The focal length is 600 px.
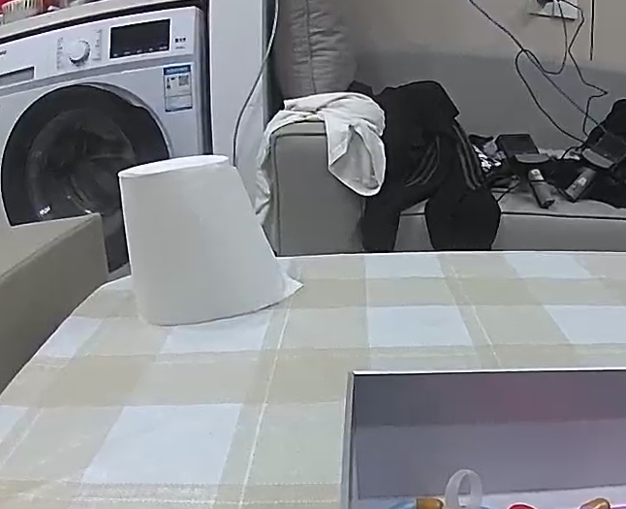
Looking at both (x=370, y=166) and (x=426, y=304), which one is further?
(x=370, y=166)

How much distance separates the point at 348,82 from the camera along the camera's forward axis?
61.35 inches

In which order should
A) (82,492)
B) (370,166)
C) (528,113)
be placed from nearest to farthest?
(82,492) < (370,166) < (528,113)

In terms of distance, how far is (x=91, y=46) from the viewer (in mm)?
1310

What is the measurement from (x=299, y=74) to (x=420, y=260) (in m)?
1.008

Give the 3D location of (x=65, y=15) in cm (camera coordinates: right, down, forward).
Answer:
(-62.9, -62.0, 132.9)

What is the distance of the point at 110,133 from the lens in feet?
4.428

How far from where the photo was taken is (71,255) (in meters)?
0.599

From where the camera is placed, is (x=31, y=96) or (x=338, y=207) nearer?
(x=338, y=207)

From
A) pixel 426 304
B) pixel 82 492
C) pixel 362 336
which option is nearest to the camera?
pixel 82 492

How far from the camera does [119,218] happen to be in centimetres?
141.4

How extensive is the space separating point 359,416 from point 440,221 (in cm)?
100.6

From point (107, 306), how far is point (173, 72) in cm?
96.5

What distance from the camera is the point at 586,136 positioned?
1662 mm

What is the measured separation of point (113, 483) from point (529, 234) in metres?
1.085

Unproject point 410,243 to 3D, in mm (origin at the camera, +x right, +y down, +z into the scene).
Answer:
(197, -23, 1213)

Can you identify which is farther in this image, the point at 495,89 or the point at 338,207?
the point at 495,89

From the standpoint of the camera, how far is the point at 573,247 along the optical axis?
1.190 meters

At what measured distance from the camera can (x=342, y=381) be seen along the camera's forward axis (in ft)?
1.164

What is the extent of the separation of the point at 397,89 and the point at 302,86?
23.6cm

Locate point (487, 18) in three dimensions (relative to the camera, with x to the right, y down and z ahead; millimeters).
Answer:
(518, -776, 1755)

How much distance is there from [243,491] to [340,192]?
3.185ft

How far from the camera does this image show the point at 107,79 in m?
1.324
